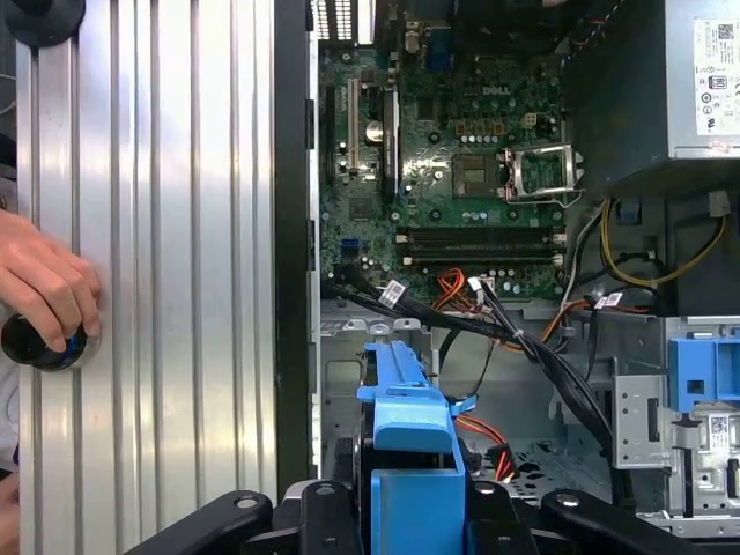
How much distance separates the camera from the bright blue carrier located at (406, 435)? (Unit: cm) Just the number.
10.7
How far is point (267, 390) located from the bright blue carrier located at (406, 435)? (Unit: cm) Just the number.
36.8
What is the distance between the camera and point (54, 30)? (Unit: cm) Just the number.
44.8
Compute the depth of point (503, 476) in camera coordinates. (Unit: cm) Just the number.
30.7
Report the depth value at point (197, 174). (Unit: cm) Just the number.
45.7
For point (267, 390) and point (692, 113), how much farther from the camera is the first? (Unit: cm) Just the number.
14.9
